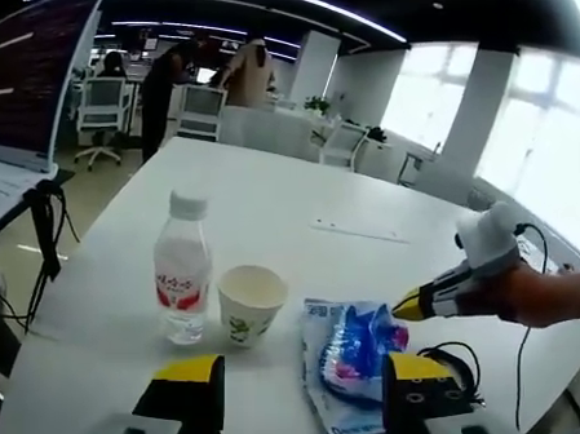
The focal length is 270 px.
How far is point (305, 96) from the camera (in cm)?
560.5
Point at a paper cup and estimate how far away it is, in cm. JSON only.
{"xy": [251, 291], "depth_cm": 29.8}
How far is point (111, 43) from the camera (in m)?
2.604
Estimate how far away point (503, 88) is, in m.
2.118
